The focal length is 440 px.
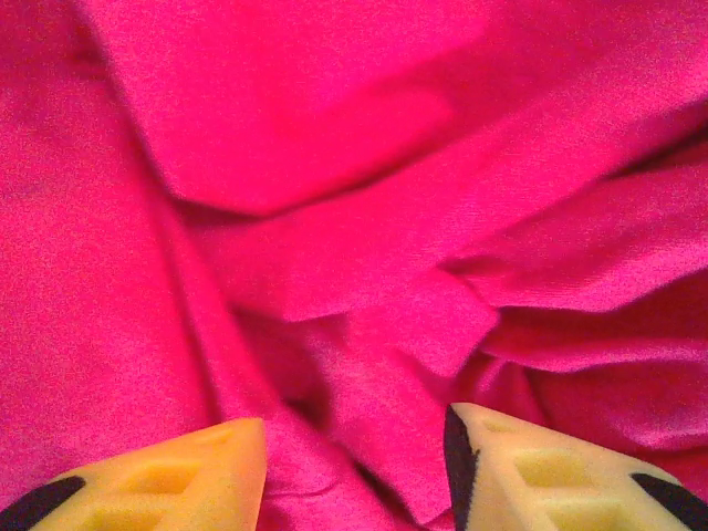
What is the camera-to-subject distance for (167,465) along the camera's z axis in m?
0.07

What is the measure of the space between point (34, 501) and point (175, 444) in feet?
0.07

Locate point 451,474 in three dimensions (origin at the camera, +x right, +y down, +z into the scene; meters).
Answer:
(0.021, 0.043, 0.089)

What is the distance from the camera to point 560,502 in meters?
0.06

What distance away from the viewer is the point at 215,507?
0.208 ft

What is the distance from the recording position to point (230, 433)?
0.261 ft

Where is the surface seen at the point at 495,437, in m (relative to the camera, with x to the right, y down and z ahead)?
(0.025, 0.030, 0.075)

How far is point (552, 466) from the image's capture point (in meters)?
0.07

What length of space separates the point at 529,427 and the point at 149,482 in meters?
0.07

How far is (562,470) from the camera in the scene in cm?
7.0

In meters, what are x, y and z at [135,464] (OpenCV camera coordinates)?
(-0.034, 0.032, 0.070)

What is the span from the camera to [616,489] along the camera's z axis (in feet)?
0.19

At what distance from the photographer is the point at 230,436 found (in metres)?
0.08

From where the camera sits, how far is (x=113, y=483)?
0.06 metres

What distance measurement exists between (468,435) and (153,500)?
51 mm
